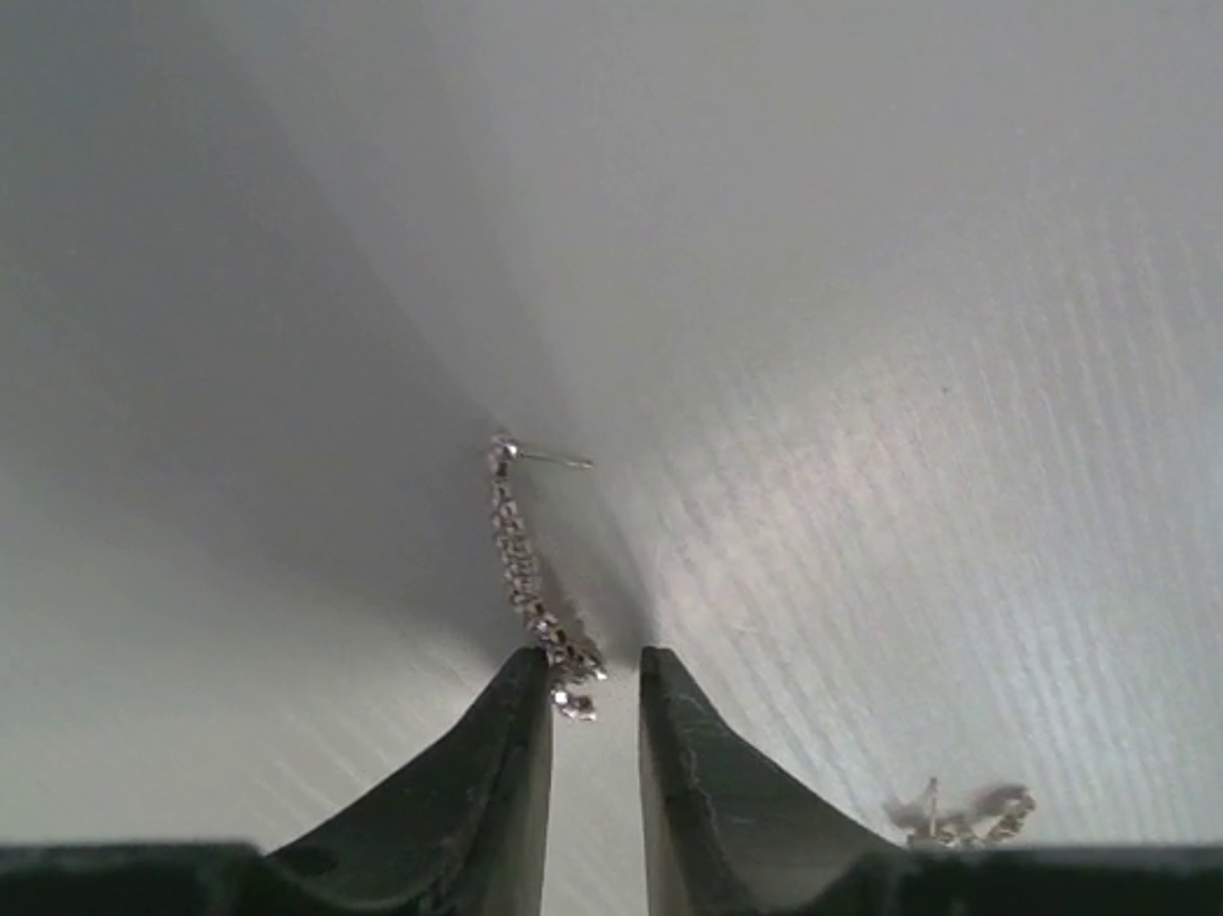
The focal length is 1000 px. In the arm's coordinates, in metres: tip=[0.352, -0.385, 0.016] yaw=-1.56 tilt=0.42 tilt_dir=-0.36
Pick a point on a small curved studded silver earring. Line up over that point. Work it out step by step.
Small curved studded silver earring: at (552, 628)
Going straight down, the gripper lands at: (591, 662)
Offset right in the picture ≈ -0.006 m
Offset up in the picture ≈ 0.006 m
Picture right, in the arm's axes = (cos(yaw), sin(yaw)) = (cos(-1.56), sin(-1.56)) = (0.011, -1.000)
Picture up, in the arm's axes = (-sin(yaw), cos(yaw)) = (1.000, 0.011)
Move = offset right × picture right + offset up × picture up = -0.006 × (0.011, -1.000) + 0.006 × (1.000, 0.011) = (0.006, 0.006) m
New position = tip + move = (0.352, -0.385) + (0.006, 0.006) = (0.358, -0.379) m
Distance to move = √(0.006² + 0.006²) = 0.008 m
Lined up before moving (within 0.02 m)? 0.008 < 0.02, so yes
